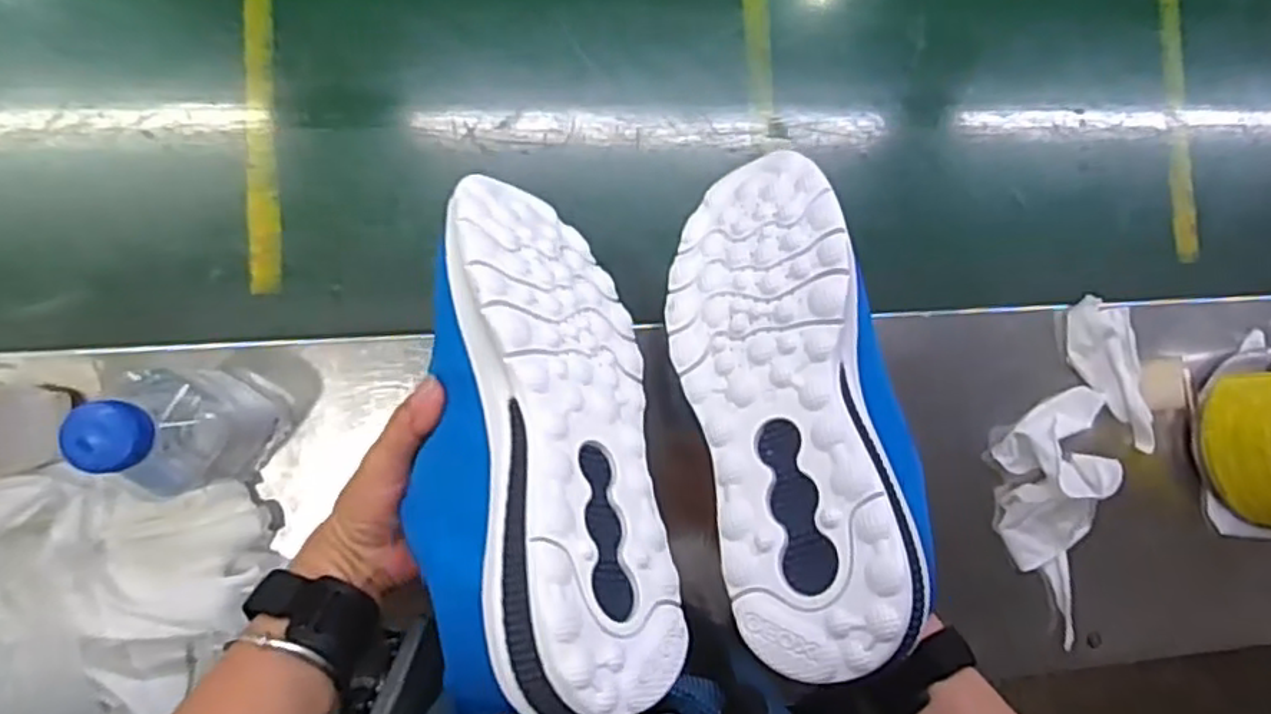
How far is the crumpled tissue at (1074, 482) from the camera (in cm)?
59.5
